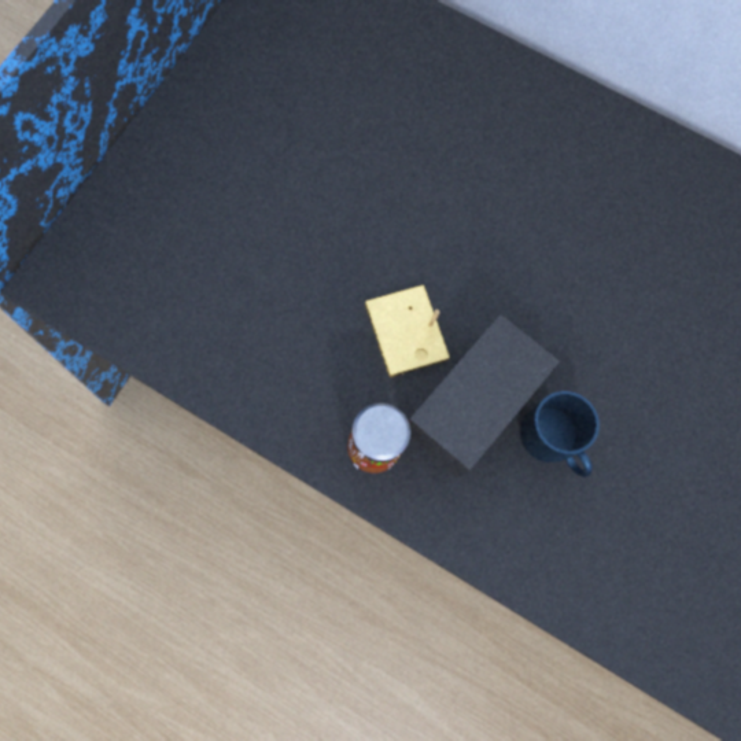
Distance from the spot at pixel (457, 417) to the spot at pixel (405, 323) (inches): 6.5 inches
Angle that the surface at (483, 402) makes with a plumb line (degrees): 90°
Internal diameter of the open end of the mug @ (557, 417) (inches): 2.8 inches
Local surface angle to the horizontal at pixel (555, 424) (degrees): 0°
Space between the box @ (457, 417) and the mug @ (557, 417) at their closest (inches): 0.5 inches
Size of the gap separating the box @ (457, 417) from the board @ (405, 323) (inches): 0.6 inches
